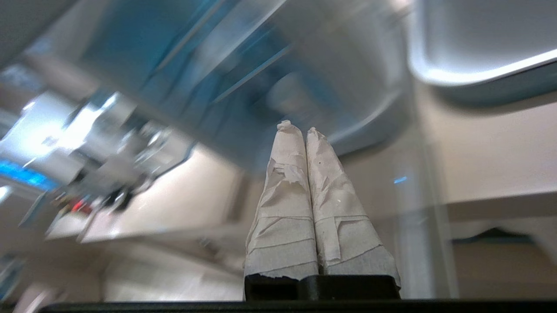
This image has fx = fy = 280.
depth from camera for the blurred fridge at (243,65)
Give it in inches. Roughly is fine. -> 23
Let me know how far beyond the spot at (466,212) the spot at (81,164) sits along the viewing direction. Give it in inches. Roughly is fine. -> 38
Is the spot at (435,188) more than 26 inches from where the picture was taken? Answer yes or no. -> no
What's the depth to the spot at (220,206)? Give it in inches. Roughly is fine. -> 30
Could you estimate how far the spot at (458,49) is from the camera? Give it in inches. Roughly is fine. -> 17
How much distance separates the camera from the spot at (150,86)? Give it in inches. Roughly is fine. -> 20
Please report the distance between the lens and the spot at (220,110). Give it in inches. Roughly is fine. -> 24
